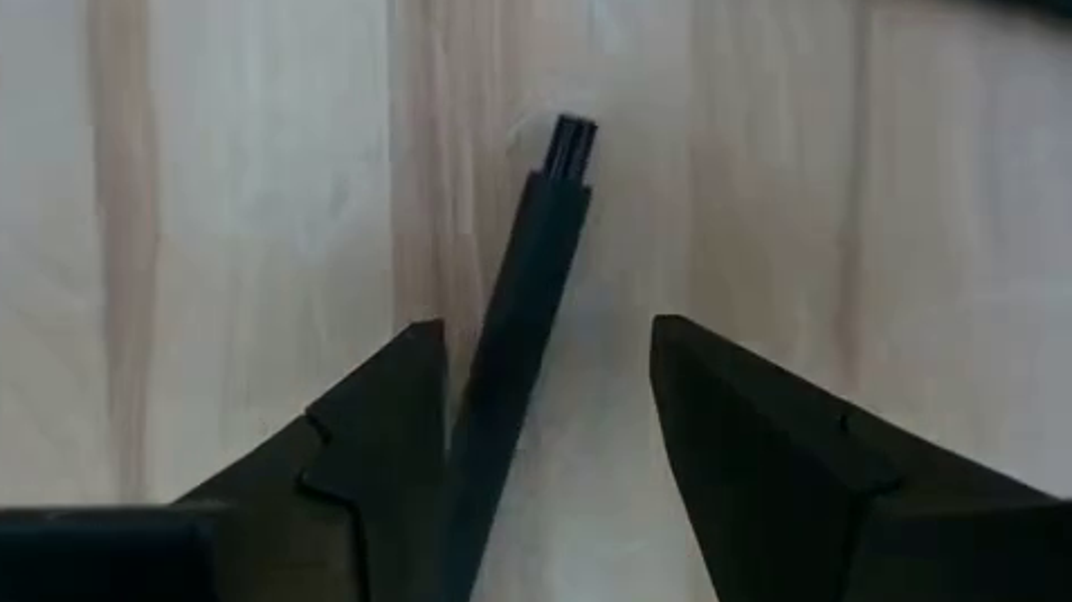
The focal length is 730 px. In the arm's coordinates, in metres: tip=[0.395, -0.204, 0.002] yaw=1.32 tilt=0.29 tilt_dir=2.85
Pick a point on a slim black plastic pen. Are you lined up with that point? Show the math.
Slim black plastic pen: pixel (515, 331)
Where the gripper would land: (541, 339)
Gap right in the picture ≈ -0.004 m
Gap up in the picture ≈ 0.002 m
Picture right, in the arm's axes = (cos(yaw), sin(yaw)) = (cos(1.32), sin(1.32)) = (0.248, 0.969)
Picture up, in the arm's axes = (-sin(yaw), cos(yaw)) = (-0.969, 0.248)
Move = gap right × picture right + gap up × picture up = -0.004 × (0.248, 0.969) + 0.002 × (-0.969, 0.248) = (-0.003, -0.003) m
Goal = tip + move = (0.395, -0.204) + (-0.003, -0.003) = (0.392, -0.207) m
Distance to move = √((-0.003)² + (-0.003)²) = 0.004 m
Lined up (within 0.02 m)? 0.004 < 0.02, so yes
